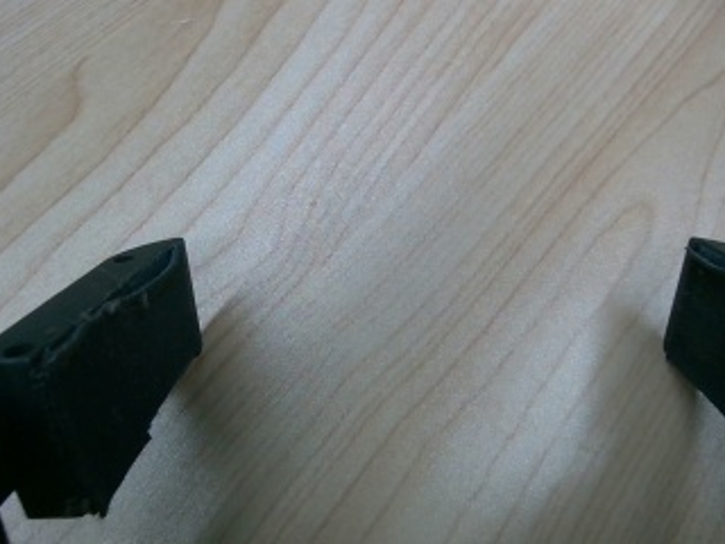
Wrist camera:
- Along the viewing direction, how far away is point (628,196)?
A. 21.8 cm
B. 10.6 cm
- B. 10.6 cm
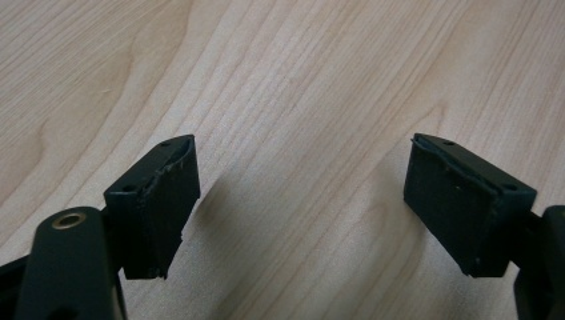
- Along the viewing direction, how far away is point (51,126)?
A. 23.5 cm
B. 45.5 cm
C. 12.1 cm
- C. 12.1 cm
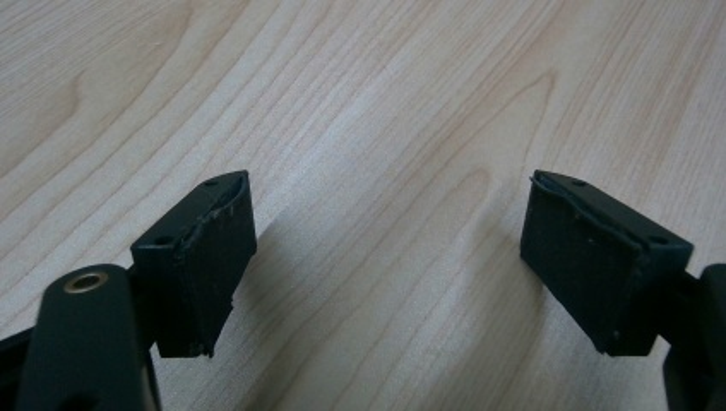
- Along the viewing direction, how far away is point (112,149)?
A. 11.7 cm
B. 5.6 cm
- A. 11.7 cm
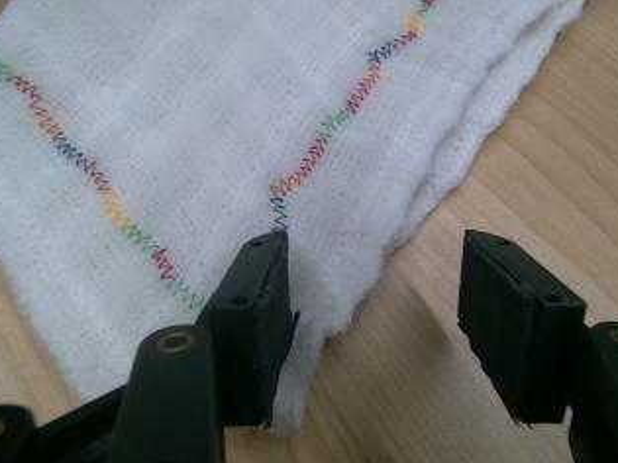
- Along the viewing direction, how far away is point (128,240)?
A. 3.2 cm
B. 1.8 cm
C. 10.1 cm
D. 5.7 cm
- C. 10.1 cm
